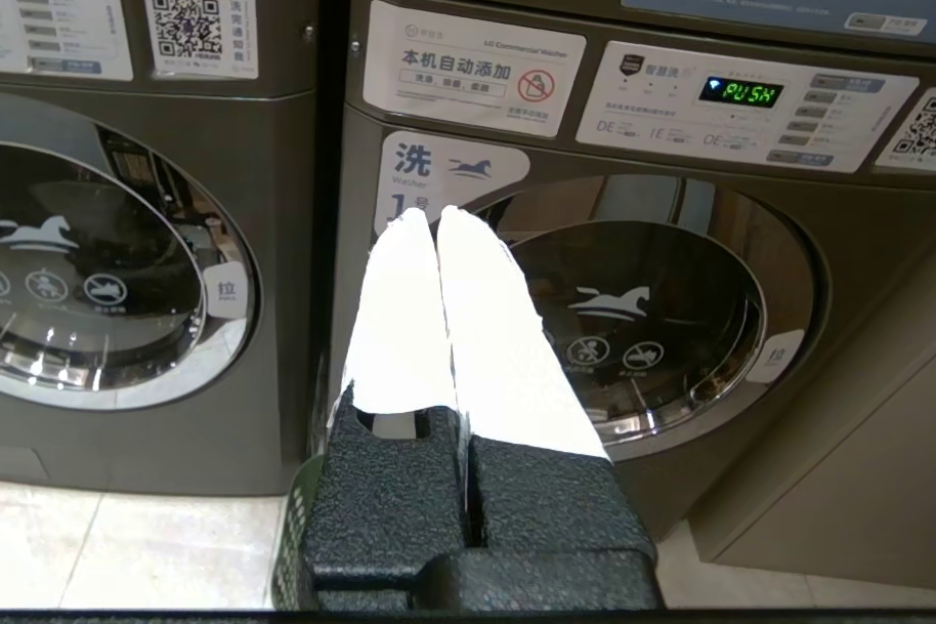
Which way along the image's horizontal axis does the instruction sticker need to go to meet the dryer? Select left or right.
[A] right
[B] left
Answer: [A]
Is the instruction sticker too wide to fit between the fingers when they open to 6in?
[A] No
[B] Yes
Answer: [A]
